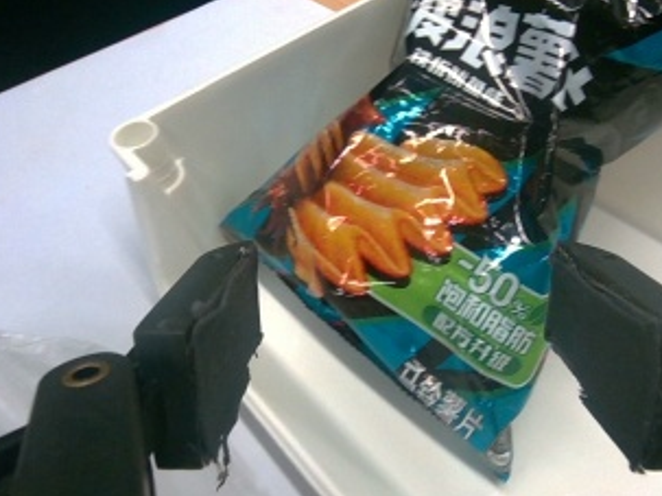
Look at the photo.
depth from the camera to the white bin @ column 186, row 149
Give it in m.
Roughly 0.213 metres from the viewpoint.
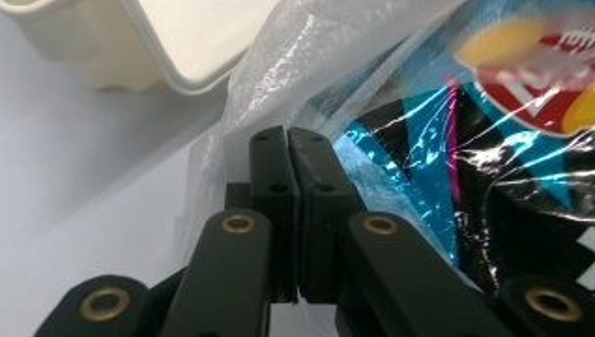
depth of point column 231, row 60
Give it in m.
Roughly 0.170 metres from the viewpoint.
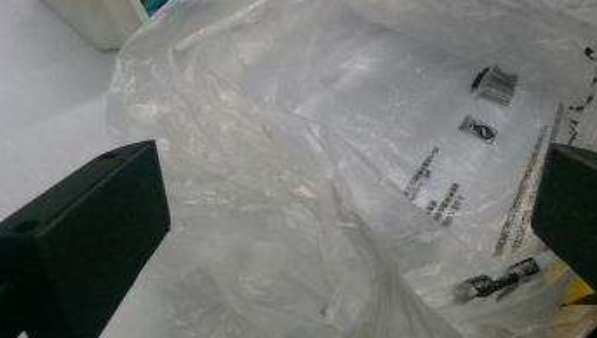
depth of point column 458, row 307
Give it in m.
Roughly 0.130 metres from the viewpoint.
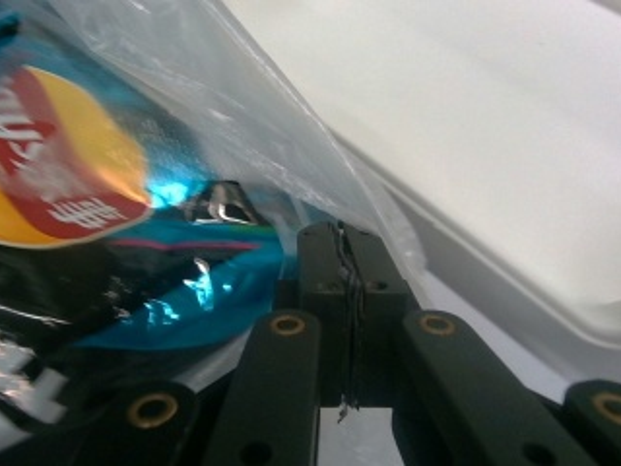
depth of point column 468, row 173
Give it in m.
Roughly 0.195 metres from the viewpoint.
